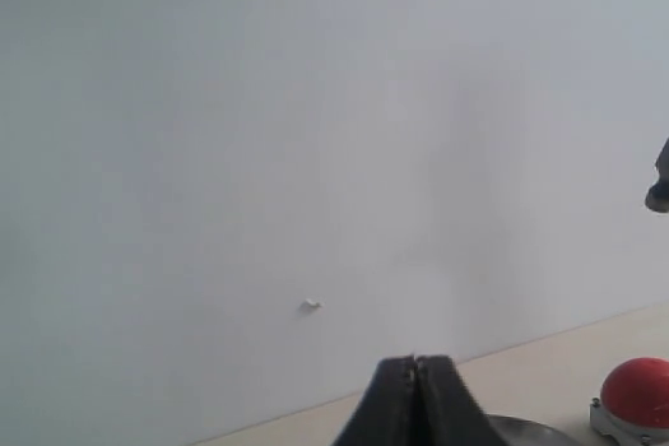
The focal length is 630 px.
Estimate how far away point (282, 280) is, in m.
0.657
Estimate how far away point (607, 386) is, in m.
0.599
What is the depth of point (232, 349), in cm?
65.9
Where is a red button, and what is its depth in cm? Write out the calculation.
Position in the image: (646, 391)
Edges: (653, 358), (653, 427)
Span in pixels = 427 − 358 = 69 px
Real span ≈ 6.5 cm
Distance = focal length × real span / span in pixels = 630 × 6.5 / 69 = 59.3 cm
